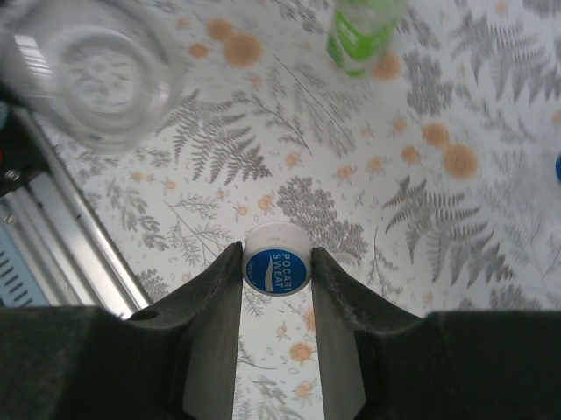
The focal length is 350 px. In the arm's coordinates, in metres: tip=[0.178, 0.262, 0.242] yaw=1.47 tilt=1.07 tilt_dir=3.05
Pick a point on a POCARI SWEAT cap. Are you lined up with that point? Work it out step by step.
POCARI SWEAT cap: pixel (277, 271)
Spot straight below the gripper: (278, 252)
Error right in the image ≈ 0.000 m
Error up in the image ≈ -0.008 m
Image right, in the arm's axes = (cos(yaw), sin(yaw)) = (cos(1.47), sin(1.47)) = (0.101, 0.995)
Image up, in the arm's axes = (-sin(yaw), cos(yaw)) = (-0.995, 0.101)
Move = error right × image right + error up × image up = 0.000 × (0.101, 0.995) + (-0.008) × (-0.995, 0.101) = (0.008, -0.001) m
New position = tip + move = (0.178, 0.262) + (0.008, -0.001) = (0.186, 0.261) m
Distance to move = √(0.008² + (-0.001)²) = 0.008 m
Lined up (within 0.02 m)? 0.008 < 0.02, so yes
